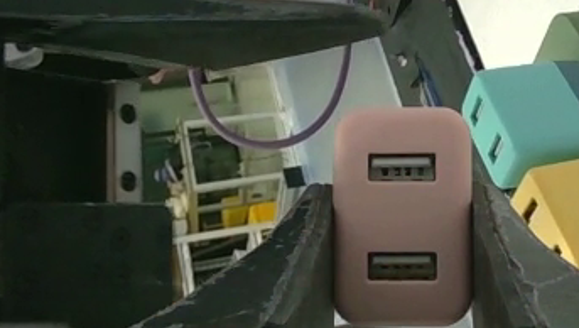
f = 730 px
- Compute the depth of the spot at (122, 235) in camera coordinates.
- about 20.9 centimeters
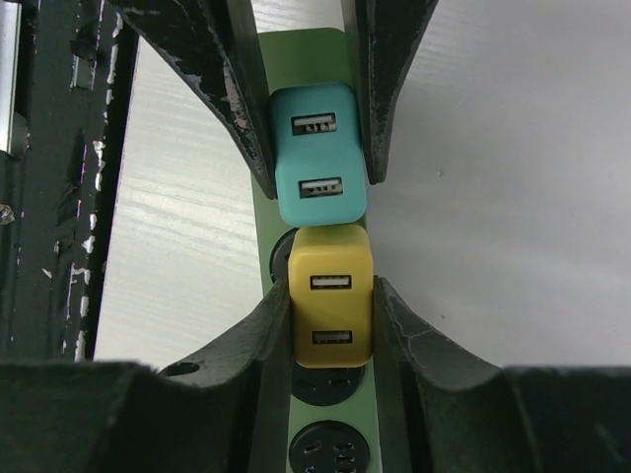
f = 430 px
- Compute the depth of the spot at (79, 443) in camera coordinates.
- about 3.2 centimeters
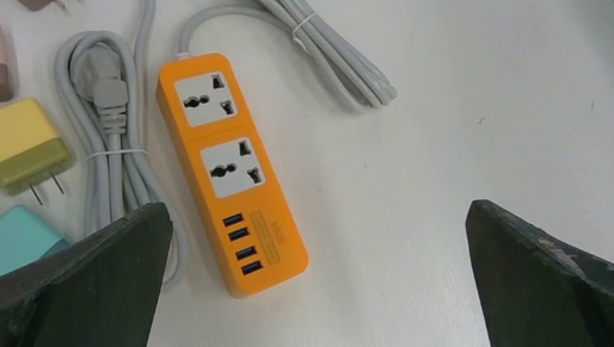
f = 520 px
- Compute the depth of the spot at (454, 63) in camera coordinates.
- about 45.1 centimeters
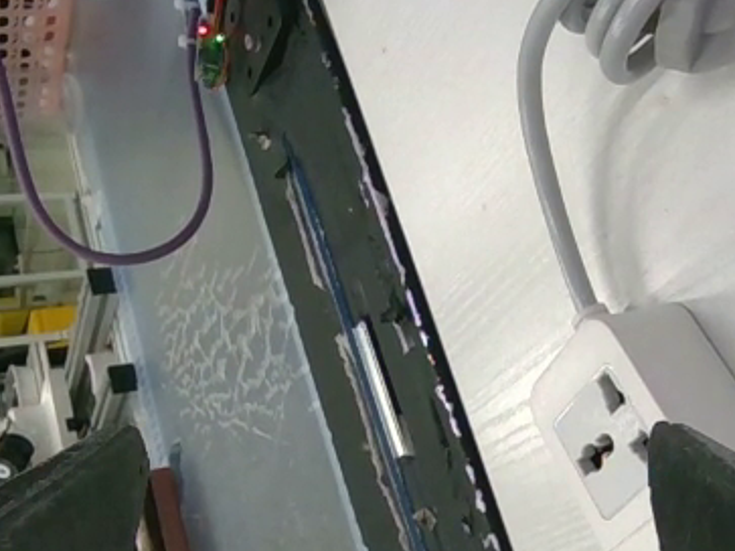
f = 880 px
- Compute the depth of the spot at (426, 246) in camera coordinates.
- about 37.3 centimeters
